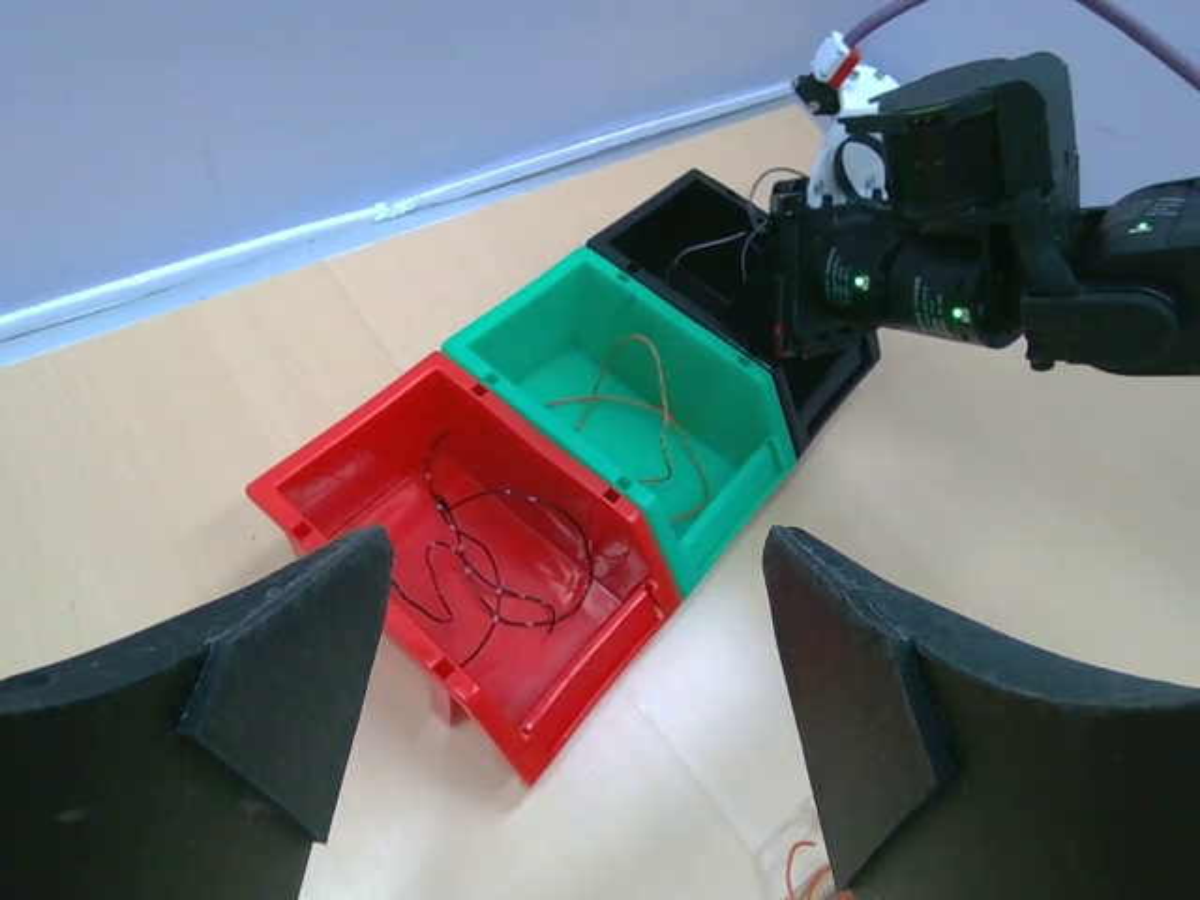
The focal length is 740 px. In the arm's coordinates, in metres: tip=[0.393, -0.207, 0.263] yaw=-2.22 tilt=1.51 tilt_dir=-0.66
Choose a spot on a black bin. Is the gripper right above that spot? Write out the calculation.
Black bin: at (689, 242)
Going straight down, the gripper lands at: (522, 774)
Error right in the picture ≈ 0.097 m
Error up in the picture ≈ 0.365 m
Picture right, in the arm's axes = (cos(yaw), sin(yaw)) = (cos(-2.22), sin(-2.22)) = (-0.605, -0.797)
Picture up, in the arm's axes = (-sin(yaw), cos(yaw)) = (0.797, -0.605)
Move = error right × picture right + error up × picture up = 0.097 × (-0.605, -0.797) + 0.365 × (0.797, -0.605) = (0.232, -0.298) m
Target = tip + move = (0.393, -0.207) + (0.232, -0.298) = (0.625, -0.505) m
Distance to move = √(0.232² + (-0.298)²) = 0.378 m
Lined up (within 0.02 m)? 0.378 ≥ 0.02, so no
